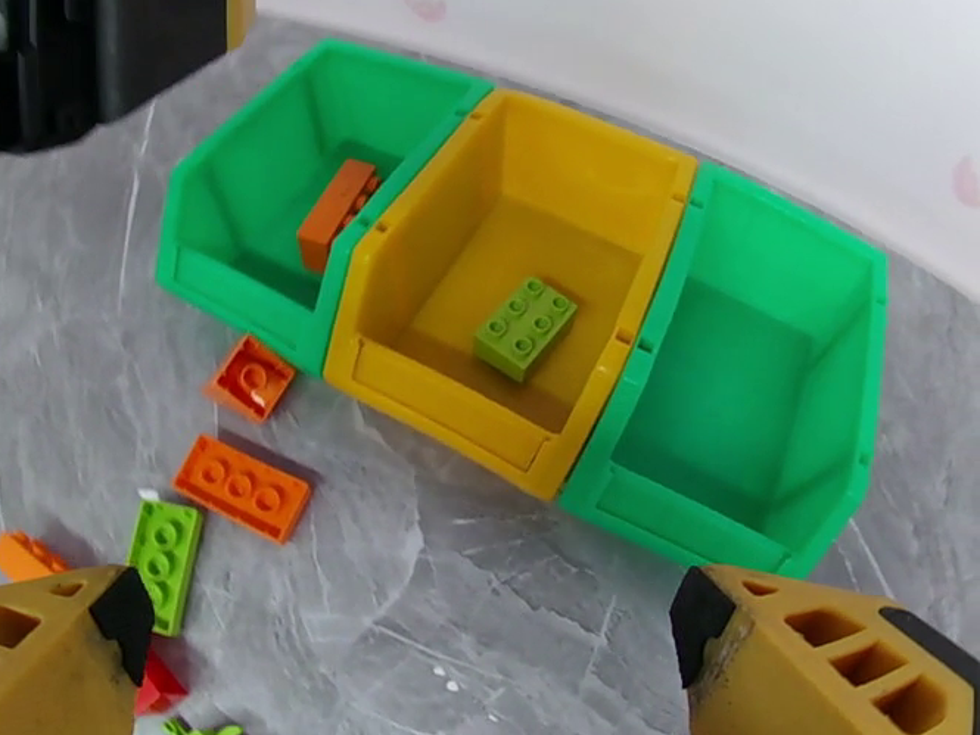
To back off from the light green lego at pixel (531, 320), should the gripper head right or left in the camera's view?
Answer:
Left.
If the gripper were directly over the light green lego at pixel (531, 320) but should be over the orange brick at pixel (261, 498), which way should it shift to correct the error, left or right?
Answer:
Left.
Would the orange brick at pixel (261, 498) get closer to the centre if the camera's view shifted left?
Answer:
Yes.
